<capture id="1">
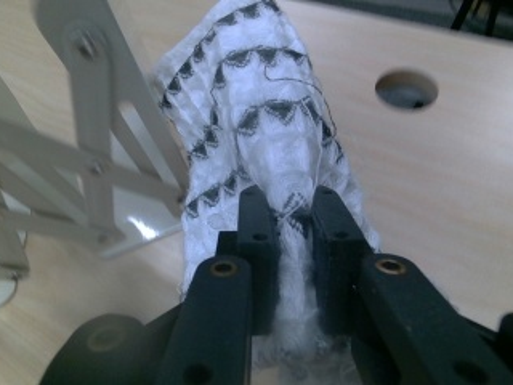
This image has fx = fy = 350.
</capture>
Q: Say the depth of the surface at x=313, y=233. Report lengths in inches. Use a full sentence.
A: The surface at x=313, y=233 has a depth from the camera of 3.6 inches.
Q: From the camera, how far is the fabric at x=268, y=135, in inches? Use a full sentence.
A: Seen from the camera, the fabric at x=268, y=135 lies at a depth of 4.8 inches.
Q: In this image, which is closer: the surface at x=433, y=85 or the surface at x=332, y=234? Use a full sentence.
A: Depth-wise, of the surface at x=433, y=85 and the surface at x=332, y=234, the nearer is the surface at x=332, y=234.
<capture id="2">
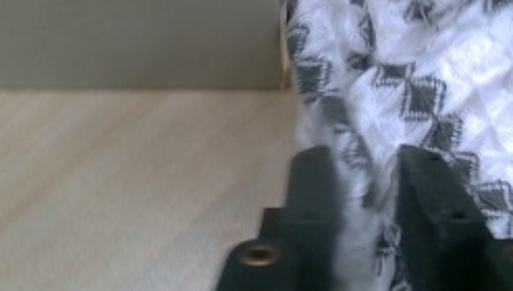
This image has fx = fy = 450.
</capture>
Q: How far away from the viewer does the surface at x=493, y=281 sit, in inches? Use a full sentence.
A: From where the picture was taken, the surface at x=493, y=281 is about 2.5 inches away.
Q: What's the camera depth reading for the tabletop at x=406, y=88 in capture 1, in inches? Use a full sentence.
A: The camera sees the tabletop at x=406, y=88 in capture 1 at a depth of 11.9 inches.
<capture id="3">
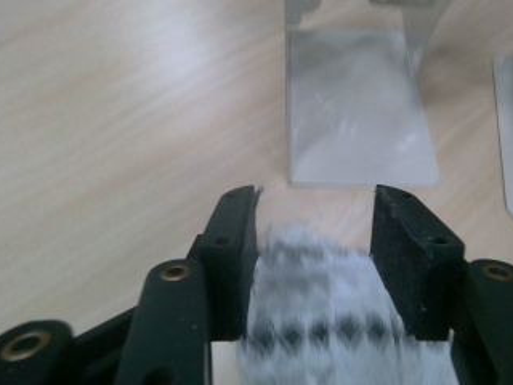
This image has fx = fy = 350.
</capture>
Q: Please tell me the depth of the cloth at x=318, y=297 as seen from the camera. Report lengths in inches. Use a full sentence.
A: Looking through the camera, the cloth at x=318, y=297 is about 6.1 inches away.
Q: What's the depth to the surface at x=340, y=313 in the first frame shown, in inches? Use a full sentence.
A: The surface at x=340, y=313 in the first frame shown has a depth from the camera of 3.2 inches.
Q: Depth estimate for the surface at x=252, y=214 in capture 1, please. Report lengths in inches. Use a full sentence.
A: The depth of the surface at x=252, y=214 in capture 1 is 3.6 inches.
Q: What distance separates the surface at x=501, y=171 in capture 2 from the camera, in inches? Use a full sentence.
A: Seen from the camera, the surface at x=501, y=171 in capture 2 lies at a depth of 4.1 inches.
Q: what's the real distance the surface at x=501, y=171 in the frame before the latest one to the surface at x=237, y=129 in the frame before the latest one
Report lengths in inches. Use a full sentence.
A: Between the surface at x=501, y=171 in the frame before the latest one and the surface at x=237, y=129 in the frame before the latest one, the distance is 3.0 inches.
